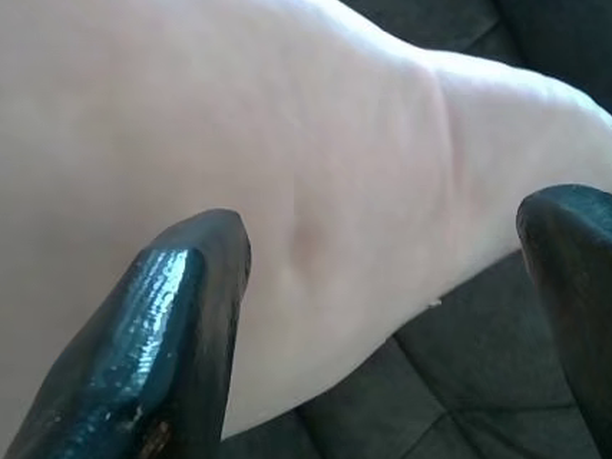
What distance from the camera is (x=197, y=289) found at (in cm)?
7.0

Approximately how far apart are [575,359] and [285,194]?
7.1 centimetres

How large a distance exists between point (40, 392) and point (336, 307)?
10.0 cm

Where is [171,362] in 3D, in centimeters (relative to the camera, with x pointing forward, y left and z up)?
(6.2, 1.4, -1.4)

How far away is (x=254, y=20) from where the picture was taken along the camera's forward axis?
125mm

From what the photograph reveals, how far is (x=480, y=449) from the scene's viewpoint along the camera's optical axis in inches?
20.23

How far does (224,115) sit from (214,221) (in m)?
0.041

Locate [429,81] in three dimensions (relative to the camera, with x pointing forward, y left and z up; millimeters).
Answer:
(172, -37, 45)

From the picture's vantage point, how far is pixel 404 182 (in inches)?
6.50

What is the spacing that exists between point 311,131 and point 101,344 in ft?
0.286

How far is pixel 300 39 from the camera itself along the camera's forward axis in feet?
0.441

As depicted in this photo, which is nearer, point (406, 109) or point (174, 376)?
point (174, 376)

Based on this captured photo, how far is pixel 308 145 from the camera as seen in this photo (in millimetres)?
138

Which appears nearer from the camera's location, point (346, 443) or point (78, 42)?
point (78, 42)

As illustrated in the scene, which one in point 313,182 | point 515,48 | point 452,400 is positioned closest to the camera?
point 313,182

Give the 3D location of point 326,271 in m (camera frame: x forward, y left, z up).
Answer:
(0.149, -0.005, -0.010)

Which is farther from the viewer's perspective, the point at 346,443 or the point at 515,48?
the point at 346,443

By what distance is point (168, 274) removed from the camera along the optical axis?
7.0 cm

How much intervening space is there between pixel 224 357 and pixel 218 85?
61mm

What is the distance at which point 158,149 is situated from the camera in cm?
11.0

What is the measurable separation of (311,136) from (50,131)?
60mm

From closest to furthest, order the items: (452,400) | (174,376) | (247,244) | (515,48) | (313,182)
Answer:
(174,376) → (247,244) → (313,182) → (515,48) → (452,400)

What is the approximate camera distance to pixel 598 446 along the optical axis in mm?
82
